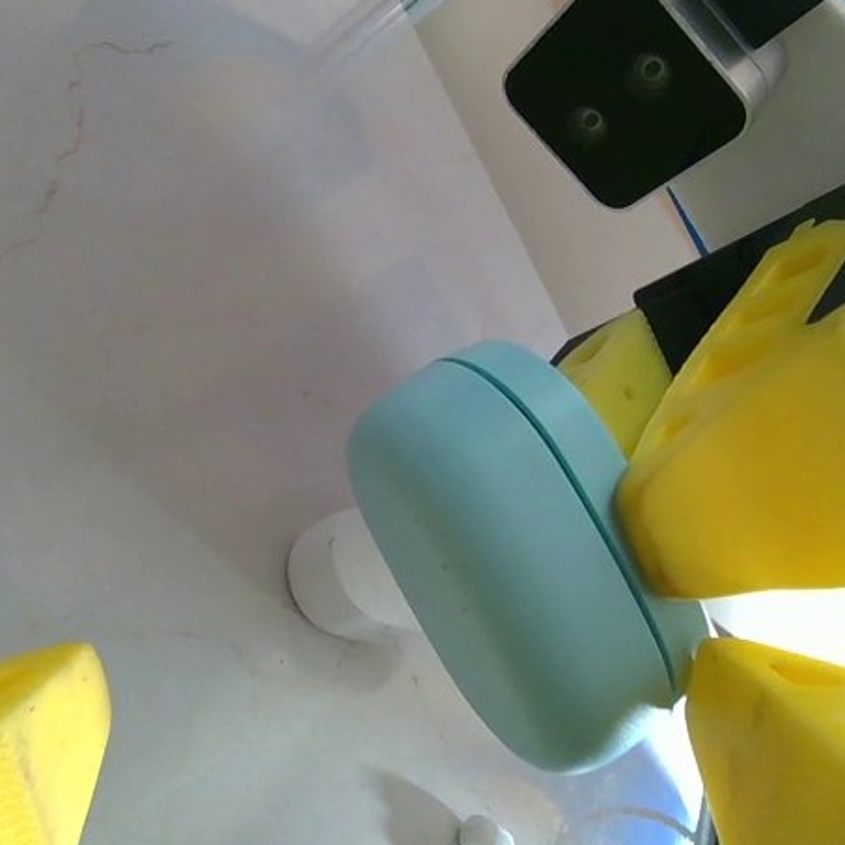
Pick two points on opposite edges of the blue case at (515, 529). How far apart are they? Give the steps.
Real size: about 5.6 cm
Opposite edges: (428, 368), (632, 745)
Apparent size = sqrt((632 - 428)^2 + (745 - 368)^2) = 429 px
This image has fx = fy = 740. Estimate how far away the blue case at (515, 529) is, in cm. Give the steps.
Distance from the camera = focal length * real size / apparent size = 740 * 5.6 / 429 = 9.7 cm
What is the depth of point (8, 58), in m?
0.24
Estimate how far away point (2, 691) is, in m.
0.08
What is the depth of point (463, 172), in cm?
62.8
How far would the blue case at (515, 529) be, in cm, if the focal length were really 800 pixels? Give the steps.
Distance from the camera = focal length * real size / apparent size = 800 * 5.6 / 429 = 10.4 cm
